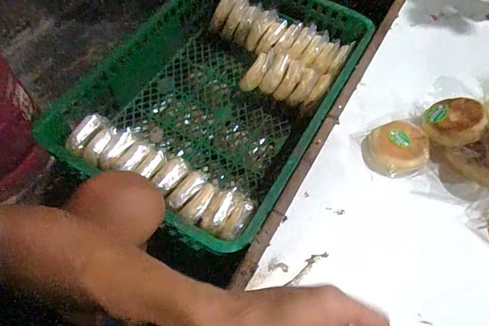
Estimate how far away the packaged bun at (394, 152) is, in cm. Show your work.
Edge pixels: (360, 148), (429, 148)
Actual span ≈ 11.4 cm
Span in the image = 429 - 360 = 69 px
Focal length ≈ 340 px
Depth = focal length · actual span / span in the image = 340 · 11.4 / 69 = 56.2 cm
